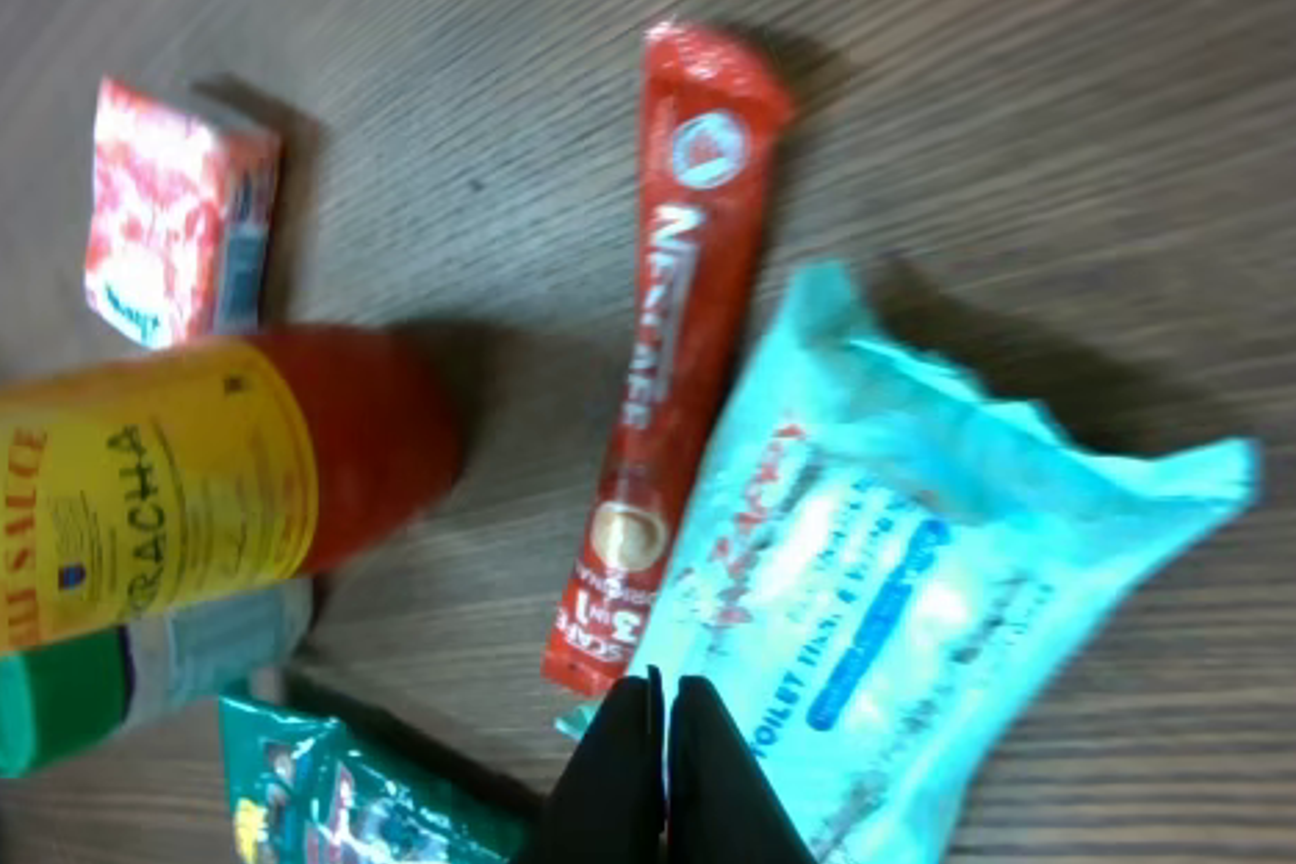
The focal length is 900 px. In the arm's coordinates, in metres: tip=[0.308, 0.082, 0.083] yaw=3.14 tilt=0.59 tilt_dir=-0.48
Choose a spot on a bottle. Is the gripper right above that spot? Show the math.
Bottle: at (18, 516)
Spot straight below the gripper: (856, 547)
Error right in the image ≈ -0.125 m
Error up in the image ≈ 0.002 m
Image right, in the arm's axes = (cos(yaw), sin(yaw)) = (cos(3.14), sin(3.14)) = (-1.000, 0.002)
Image up, in the arm's axes = (-sin(yaw), cos(yaw)) = (-0.002, -1.000)
Move = error right × image right + error up × image up = -0.125 × (-1.000, 0.002) + 0.002 × (-0.002, -1.000) = (0.125, -0.002) m
New position = tip + move = (0.308, 0.082) + (0.125, -0.002) = (0.433, 0.080) m
Length of the move = √(0.125² + (-0.002)²) = 0.125 m
Lined up (within 0.02 m)? 0.125 ≥ 0.02, so no
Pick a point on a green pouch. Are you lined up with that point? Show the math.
Green pouch: at (350, 821)
Spot straight below the gripper: (856, 547)
Error right in the image ≈ -0.156 m
Error up in the image ≈ -0.120 m
Image right, in the arm's axes = (cos(yaw), sin(yaw)) = (cos(3.14), sin(3.14)) = (-1.000, 0.002)
Image up, in the arm's axes = (-sin(yaw), cos(yaw)) = (-0.002, -1.000)
Move = error right × image right + error up × image up = -0.156 × (-1.000, 0.002) + (-0.120) × (-0.002, -1.000) = (0.156, 0.120) m
New position = tip + move = (0.308, 0.082) + (0.156, 0.120) = (0.464, 0.202) m
Length of the move = √(0.156² + 0.120²) = 0.197 m
Lined up (within 0.02 m)? 0.197 ≥ 0.02, so no
